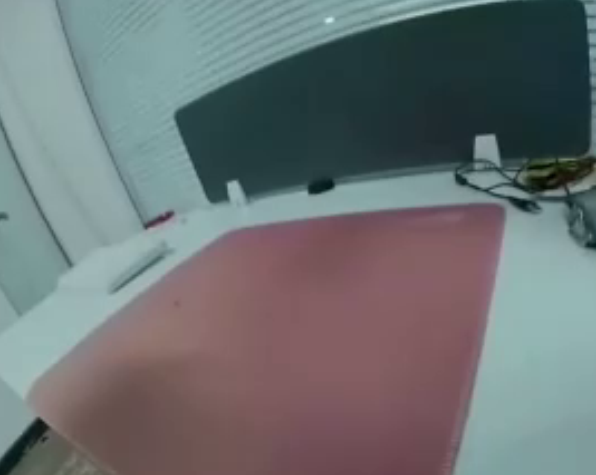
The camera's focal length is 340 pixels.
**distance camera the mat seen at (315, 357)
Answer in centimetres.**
21.0 centimetres

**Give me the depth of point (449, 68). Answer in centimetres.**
47.4 centimetres

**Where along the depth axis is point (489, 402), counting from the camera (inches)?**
5.1 inches

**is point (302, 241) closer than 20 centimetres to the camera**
no

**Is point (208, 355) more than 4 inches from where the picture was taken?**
yes

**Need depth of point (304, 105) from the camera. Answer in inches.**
24.7 inches

